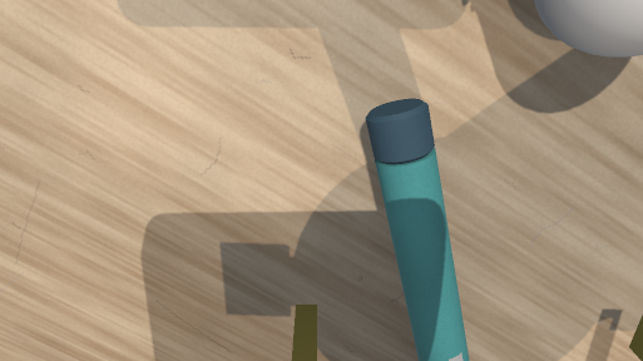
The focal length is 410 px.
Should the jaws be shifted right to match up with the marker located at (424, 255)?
no
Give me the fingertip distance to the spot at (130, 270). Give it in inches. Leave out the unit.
3.8
